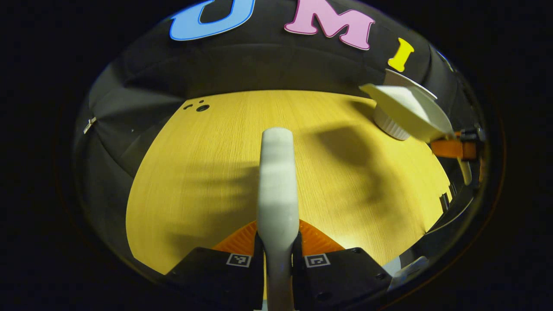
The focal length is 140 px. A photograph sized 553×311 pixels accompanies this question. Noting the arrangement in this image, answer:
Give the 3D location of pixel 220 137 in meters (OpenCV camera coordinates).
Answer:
(-0.149, -0.065, 0.346)

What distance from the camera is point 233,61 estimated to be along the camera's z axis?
399mm

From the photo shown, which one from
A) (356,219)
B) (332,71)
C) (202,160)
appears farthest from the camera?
(332,71)

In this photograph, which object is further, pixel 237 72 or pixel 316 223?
pixel 237 72

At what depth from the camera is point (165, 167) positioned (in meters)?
0.273

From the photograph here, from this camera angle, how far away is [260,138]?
34.1 cm

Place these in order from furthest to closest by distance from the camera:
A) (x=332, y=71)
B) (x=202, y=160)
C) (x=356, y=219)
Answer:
(x=332, y=71) → (x=202, y=160) → (x=356, y=219)

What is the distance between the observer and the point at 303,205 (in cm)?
22.8

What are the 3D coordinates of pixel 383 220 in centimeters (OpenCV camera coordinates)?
(21.7, 14.2, 18.7)

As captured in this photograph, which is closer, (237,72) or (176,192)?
(176,192)

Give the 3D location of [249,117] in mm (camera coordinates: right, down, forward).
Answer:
(-82, -144, 407)

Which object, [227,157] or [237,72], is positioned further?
[237,72]

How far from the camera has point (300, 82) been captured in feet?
1.708

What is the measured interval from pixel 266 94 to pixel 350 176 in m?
0.486

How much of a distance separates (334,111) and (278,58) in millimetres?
325

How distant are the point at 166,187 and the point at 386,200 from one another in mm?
490

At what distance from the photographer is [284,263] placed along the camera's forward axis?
3.33 inches

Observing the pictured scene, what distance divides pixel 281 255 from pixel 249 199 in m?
0.154

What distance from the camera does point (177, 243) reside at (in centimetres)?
15.8

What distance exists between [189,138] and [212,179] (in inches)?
7.40

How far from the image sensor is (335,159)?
296mm

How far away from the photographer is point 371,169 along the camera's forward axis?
276 millimetres

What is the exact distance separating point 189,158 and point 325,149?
0.335 meters
